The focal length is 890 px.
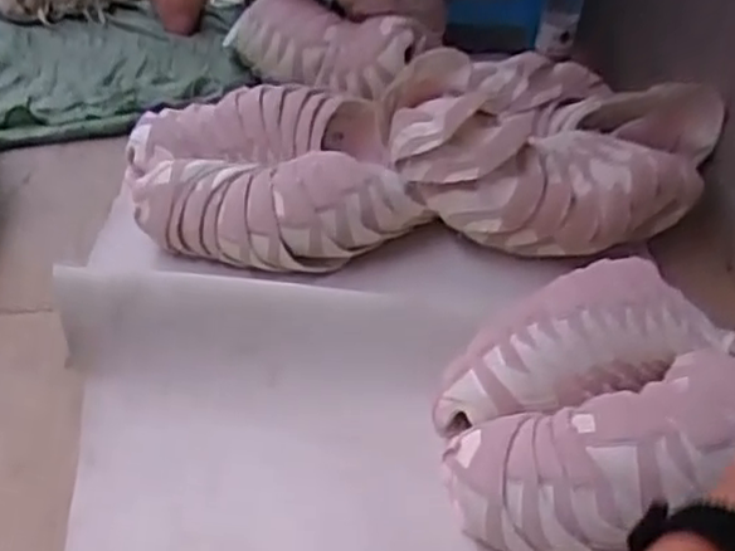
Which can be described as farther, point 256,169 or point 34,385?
point 256,169

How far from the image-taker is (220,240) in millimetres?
1218

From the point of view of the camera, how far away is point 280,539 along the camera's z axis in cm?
87.0

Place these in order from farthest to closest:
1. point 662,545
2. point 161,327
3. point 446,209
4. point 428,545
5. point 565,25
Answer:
point 565,25 → point 446,209 → point 161,327 → point 428,545 → point 662,545

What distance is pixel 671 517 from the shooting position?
0.31 meters

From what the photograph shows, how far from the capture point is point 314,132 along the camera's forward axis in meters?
1.34

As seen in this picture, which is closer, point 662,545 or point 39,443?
point 662,545

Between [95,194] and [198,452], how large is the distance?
0.68 metres

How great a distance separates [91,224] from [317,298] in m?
0.52

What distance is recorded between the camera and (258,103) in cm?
136.3

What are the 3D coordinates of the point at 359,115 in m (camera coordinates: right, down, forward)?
(-0.016, -0.246, 1.375)

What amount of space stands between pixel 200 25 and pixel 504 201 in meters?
1.06

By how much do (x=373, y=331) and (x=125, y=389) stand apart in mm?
305

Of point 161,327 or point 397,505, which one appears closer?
point 397,505

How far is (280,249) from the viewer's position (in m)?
1.21

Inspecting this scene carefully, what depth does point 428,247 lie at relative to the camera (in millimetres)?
1239

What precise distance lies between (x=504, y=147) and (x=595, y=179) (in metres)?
0.13

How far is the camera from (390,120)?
134.6cm

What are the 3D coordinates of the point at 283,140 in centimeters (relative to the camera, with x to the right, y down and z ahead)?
(-13.0, -20.7, 135.3)

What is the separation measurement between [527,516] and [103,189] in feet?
3.17

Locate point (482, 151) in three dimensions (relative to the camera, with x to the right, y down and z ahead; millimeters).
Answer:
(148, -163, 1200)

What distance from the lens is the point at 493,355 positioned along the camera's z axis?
940 mm

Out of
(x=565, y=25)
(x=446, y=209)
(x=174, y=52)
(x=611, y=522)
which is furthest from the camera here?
(x=174, y=52)
